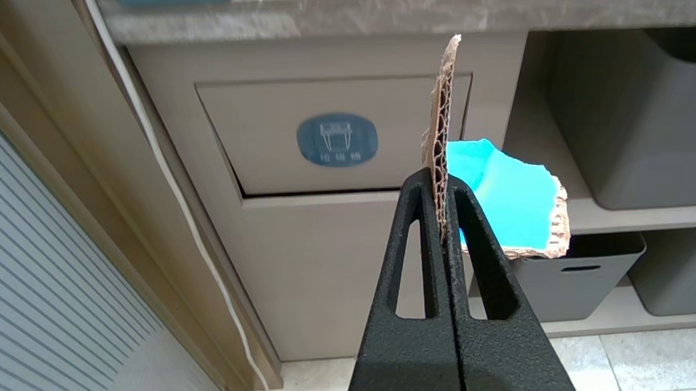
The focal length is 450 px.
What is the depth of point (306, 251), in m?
0.709
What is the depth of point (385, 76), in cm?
47.7
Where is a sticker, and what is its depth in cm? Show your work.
Position in the image: (338, 141)
Edge pixels: (297, 140), (377, 140)
Size in the image = 377 - 297 = 80 px
True size ≈ 9.9 cm
Depth = focal length · true size / size in the image = 450 · 9.9 / 80 = 55.7 cm
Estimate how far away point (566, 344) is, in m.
1.067
